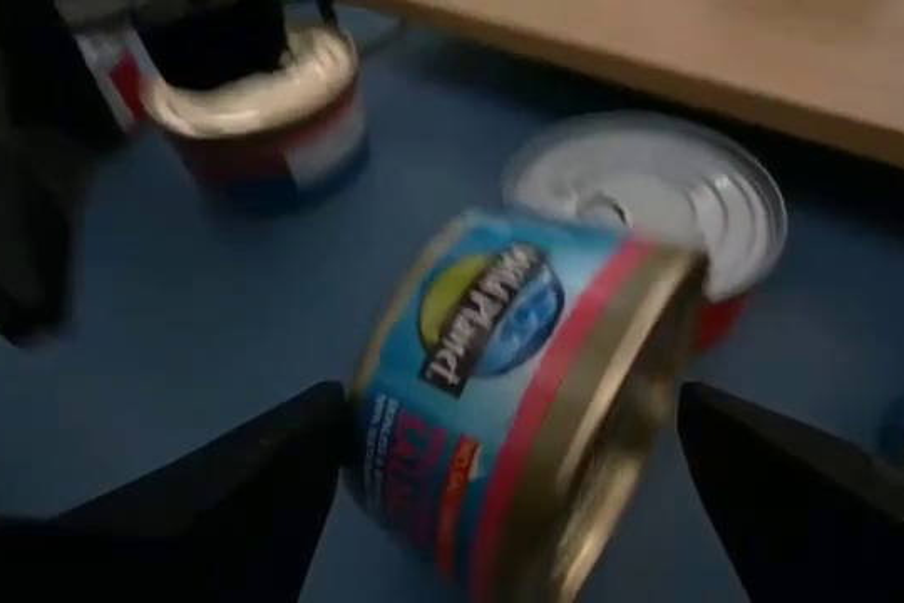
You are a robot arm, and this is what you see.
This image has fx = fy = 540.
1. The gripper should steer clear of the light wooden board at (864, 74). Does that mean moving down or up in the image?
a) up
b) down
b
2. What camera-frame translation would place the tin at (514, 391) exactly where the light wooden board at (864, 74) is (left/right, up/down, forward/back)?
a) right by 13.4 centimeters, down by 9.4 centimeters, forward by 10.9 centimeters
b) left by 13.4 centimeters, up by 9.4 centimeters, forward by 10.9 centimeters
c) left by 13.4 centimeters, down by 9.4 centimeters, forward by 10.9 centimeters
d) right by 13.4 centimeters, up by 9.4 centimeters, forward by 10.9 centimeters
d
